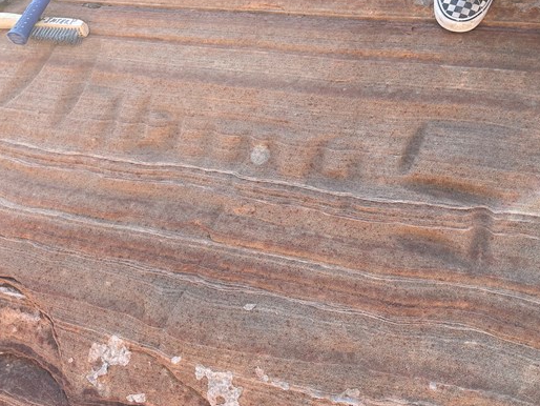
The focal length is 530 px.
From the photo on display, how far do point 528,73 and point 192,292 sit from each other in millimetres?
1000

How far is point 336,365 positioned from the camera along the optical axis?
111cm

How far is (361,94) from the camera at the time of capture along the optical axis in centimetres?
141

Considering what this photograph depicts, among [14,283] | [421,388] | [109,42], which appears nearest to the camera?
[421,388]

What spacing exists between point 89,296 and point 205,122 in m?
0.54

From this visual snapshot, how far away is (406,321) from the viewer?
44.6 inches

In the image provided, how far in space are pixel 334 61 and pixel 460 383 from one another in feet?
2.91

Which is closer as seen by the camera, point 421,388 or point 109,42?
point 421,388

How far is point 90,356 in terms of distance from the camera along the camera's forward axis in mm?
1256

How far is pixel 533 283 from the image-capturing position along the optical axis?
1.11m

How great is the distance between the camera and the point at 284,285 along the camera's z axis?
1.22 metres

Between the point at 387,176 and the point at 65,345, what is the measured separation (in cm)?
87

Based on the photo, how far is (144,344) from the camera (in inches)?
48.1

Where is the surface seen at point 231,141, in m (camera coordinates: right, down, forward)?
(-0.10, -0.16, 1.43)

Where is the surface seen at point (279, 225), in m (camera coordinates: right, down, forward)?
(0.02, 0.05, 1.28)

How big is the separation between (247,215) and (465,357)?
1.90 feet

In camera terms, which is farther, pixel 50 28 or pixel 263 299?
pixel 50 28

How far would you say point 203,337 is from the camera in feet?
3.92

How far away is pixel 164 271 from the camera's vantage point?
1291 mm

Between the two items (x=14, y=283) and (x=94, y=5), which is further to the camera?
(x=94, y=5)

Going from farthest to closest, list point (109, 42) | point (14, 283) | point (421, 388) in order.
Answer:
1. point (109, 42)
2. point (14, 283)
3. point (421, 388)

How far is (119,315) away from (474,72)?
3.54ft

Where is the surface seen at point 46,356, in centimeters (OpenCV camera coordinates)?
(-55, 37, 131)
